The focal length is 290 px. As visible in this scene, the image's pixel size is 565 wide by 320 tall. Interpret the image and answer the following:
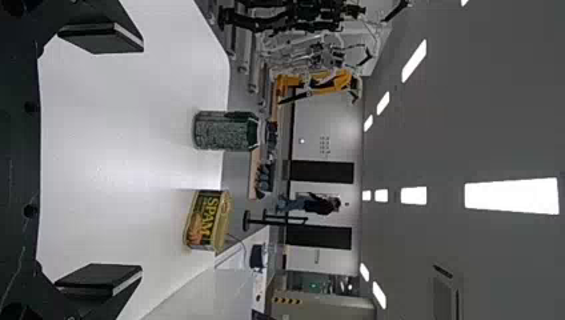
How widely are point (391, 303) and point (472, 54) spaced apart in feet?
14.096

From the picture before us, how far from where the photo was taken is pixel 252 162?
4646 millimetres

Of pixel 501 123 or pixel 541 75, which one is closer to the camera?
pixel 541 75

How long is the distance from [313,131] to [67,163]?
7.272 metres

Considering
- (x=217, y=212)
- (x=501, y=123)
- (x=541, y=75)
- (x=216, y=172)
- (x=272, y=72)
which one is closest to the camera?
(x=217, y=212)

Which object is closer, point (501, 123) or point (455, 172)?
point (501, 123)

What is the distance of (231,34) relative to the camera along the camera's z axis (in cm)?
304.1

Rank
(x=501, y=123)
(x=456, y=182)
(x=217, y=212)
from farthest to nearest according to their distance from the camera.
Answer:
(x=456, y=182)
(x=501, y=123)
(x=217, y=212)

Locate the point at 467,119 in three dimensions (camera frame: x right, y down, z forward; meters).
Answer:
(2.032, -0.433, 3.163)

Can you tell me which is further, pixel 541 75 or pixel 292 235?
pixel 292 235

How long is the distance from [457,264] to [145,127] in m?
3.767

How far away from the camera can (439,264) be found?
360.5cm

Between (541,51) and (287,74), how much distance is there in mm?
3149

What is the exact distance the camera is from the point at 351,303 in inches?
228.34

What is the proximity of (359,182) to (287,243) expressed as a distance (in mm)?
2469

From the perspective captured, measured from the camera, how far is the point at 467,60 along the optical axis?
3.225 meters

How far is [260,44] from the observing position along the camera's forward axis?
391.3cm

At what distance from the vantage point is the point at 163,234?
37.8 centimetres

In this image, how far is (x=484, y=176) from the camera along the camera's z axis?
282.8 centimetres

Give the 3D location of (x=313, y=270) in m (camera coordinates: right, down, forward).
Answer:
(0.804, 2.923, 7.537)

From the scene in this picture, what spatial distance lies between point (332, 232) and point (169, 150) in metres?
7.473

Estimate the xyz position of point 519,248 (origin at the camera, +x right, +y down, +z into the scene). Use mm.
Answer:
(1941, 743, 2350)

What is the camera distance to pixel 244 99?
3.560 metres
